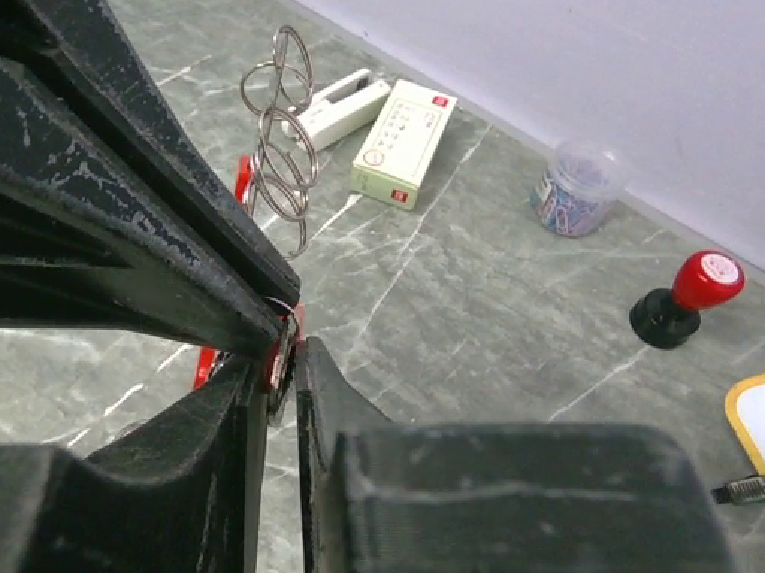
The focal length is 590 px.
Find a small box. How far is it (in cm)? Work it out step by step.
Pixel: (392, 161)
Edges: (370, 130), (433, 155)
Apparent span = √((433 - 370)² + (155 - 130)²) = 68 px
Actual span ≈ 5.5 cm
Depth = focal length · actual span / apparent span = 590 · 5.5 / 68 = 47.7 cm
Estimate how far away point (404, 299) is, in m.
0.43
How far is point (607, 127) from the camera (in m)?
0.51
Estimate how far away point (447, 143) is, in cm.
52.9
